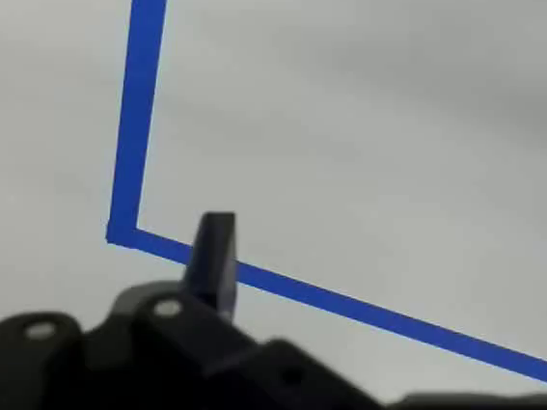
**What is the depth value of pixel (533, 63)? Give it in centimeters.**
I'd say 42.7 cm.

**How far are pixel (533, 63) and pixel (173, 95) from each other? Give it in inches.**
9.5 in

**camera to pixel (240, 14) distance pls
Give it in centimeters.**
Approximately 45.2 cm.

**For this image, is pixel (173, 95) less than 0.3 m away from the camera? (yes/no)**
No

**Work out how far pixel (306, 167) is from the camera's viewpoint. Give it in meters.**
Approximately 0.513 m.

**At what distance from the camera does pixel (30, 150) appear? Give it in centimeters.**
56.6 cm from the camera.

